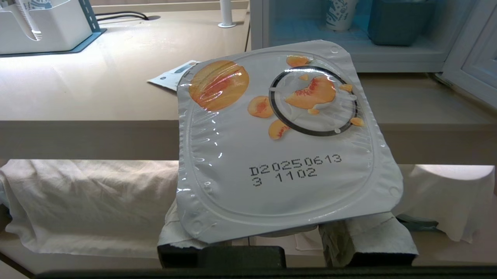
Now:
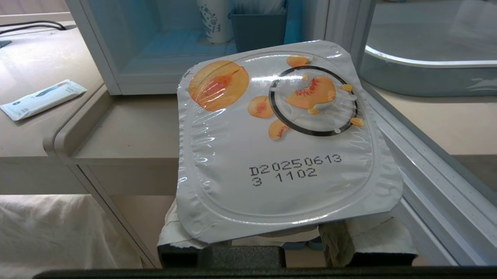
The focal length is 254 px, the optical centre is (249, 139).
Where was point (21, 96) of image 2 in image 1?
[161, 73]
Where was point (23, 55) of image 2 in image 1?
[129, 40]
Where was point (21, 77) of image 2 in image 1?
[144, 58]
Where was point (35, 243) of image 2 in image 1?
[127, 218]
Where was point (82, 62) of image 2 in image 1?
[192, 47]
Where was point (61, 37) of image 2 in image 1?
[152, 26]
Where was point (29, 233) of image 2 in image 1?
[123, 208]
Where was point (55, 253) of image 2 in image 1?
[145, 228]
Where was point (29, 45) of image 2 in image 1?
[127, 32]
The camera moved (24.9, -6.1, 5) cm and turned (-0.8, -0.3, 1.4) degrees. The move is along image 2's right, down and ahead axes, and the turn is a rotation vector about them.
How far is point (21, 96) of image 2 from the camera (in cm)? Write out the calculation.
Match in image 1: (161, 73)
Lens distortion: small
Corrected for the turn = (161, 73) rotated by (0.8, 0.3, -1.4) degrees = (161, 71)
Shift in x = 161 - 21 = 140 px
Pixels from centre = 161 - 249 = -88 px
Depth = (focal length × move right - pixels from centre × move ahead) / shift = (254 × 24.9 - (-88) × 5) / 140 = (6324.6 - (-440)) / 140 = 6764.6 / 140 = 48.3 cm
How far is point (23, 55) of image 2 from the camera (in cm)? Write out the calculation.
Match in image 1: (129, 40)
Lens distortion: small
Corrected for the turn = (129, 40) rotated by (0.8, 0.3, -1.4) degrees = (128, 39)
Shift in x = 128 - 23 = 105 px
Pixels from centre = 128 - 249 = -121 px
Depth = (focal length × move right - pixels from centre × move ahead) / shift = (254 × 24.9 - (-121) × 5) / 105 = (6324.6 - (-605)) / 105 = 6929.6 / 105 = 66.0 cm
